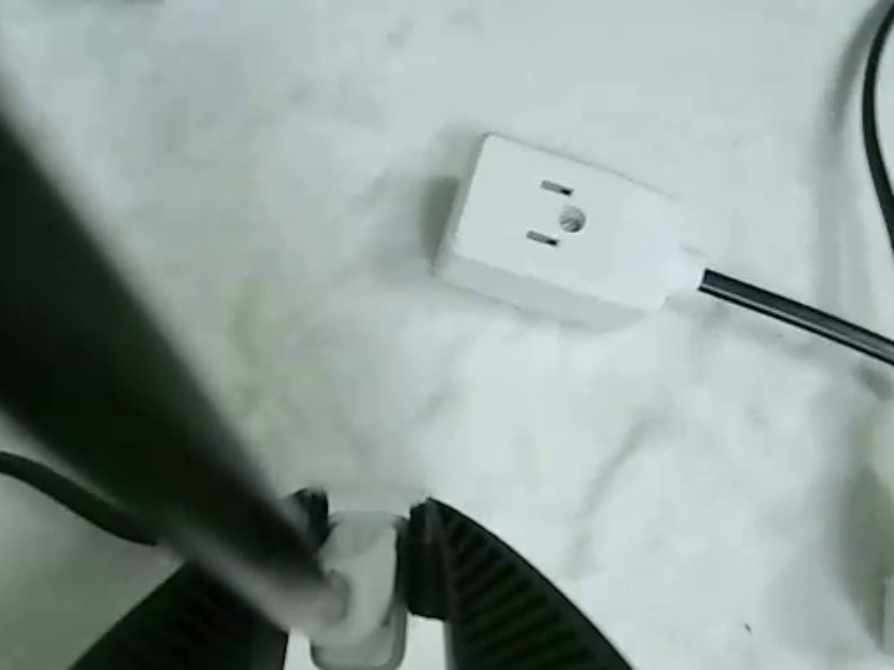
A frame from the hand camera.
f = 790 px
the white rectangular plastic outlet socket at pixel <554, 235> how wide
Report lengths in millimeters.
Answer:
34mm
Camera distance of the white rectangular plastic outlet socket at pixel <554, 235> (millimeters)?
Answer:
174mm
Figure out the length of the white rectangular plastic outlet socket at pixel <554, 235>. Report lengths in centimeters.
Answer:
6.0cm
